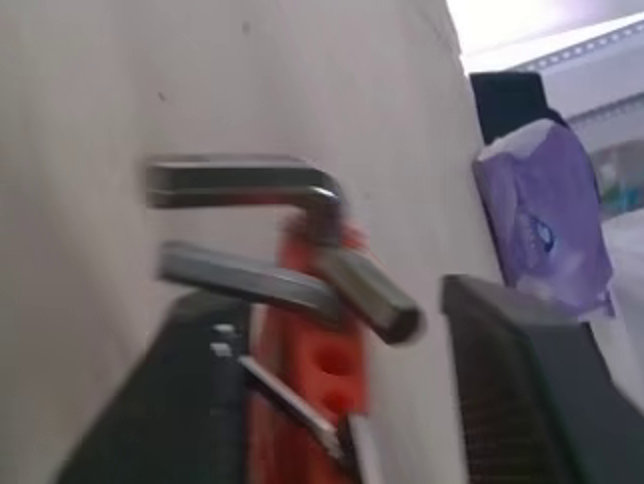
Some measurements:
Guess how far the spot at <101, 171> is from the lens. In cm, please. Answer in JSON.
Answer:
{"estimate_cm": 12.1}
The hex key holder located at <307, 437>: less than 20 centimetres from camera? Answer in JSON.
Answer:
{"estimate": true}
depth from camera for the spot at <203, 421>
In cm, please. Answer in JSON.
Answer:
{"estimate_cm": 6.7}
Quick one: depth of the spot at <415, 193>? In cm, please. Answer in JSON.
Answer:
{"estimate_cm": 33.7}
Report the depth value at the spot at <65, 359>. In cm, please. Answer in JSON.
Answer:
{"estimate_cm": 10.1}
